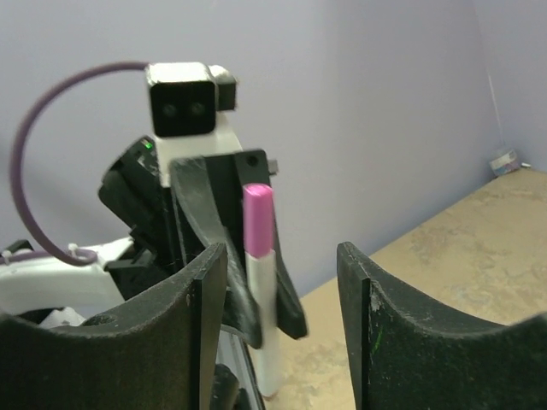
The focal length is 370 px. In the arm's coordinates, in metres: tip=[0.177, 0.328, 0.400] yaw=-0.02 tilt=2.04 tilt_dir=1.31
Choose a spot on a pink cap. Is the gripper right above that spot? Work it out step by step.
Pink cap: pixel (256, 191)
Where the gripper would land: below the picture
Offset right in the picture: about -0.001 m
Offset up in the picture: about 0.014 m
Picture right, in the arm's axes = (cos(yaw), sin(yaw)) = (cos(-0.02), sin(-0.02)) = (1.000, -0.020)
Picture up, in the arm's axes = (-sin(yaw), cos(yaw)) = (0.020, 1.000)
Move = offset right * picture right + offset up * picture up = -0.001 * (1.000, -0.020) + 0.014 * (0.020, 1.000) = (-0.001, 0.014) m
Target = tip + move = (0.177, 0.328) + (-0.001, 0.014) = (0.176, 0.342) m
Distance to move = sqrt((-0.001)^2 + 0.014^2) = 0.014 m
Lined up (within 0.02 m)? 0.014 < 0.02, so yes
